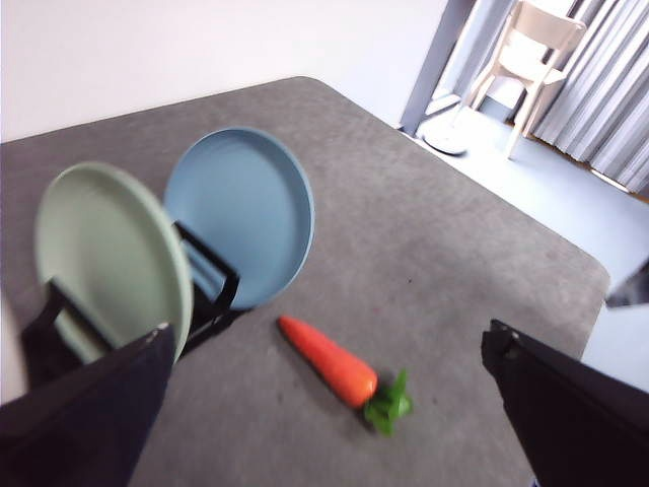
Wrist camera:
To bring the green plate at (106, 237) to the horizontal middle of the image, push it to the right.
In this shot, the vertical image direction of the carrot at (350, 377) with respect to the green plate at (106, 237) is down.
Which way the green plate at (106, 237) moves to reach the carrot, left or right in the image: right.
Which way the blue plate at (237, 188) moves to reach the carrot, left or right in the image: right.
the on-screen vertical direction for getting the carrot to the blue plate at (237, 188) is up
